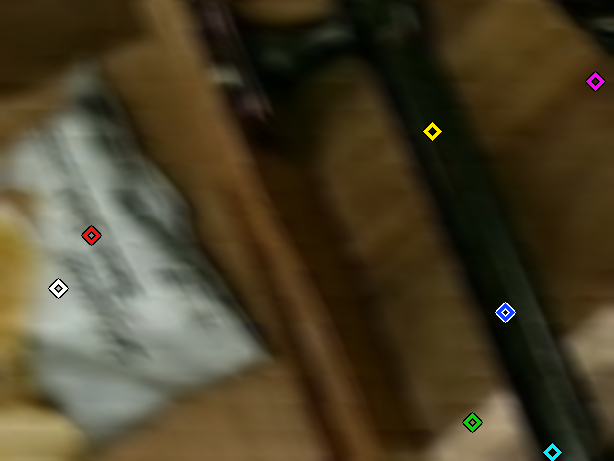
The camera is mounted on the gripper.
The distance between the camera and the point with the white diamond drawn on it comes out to 13.6 inches.
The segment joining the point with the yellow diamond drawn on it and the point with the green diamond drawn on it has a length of 4.3 inches.
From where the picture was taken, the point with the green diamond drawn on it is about 14.2 inches away.
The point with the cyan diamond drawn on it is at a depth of 11.2 inches.
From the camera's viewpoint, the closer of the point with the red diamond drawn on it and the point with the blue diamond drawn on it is the point with the blue diamond drawn on it.
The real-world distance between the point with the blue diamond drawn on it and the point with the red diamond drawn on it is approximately 5.4 inches.
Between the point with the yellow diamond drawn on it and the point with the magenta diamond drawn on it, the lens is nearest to the point with the yellow diamond drawn on it.
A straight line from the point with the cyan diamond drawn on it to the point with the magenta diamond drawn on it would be 5.9 inches long.
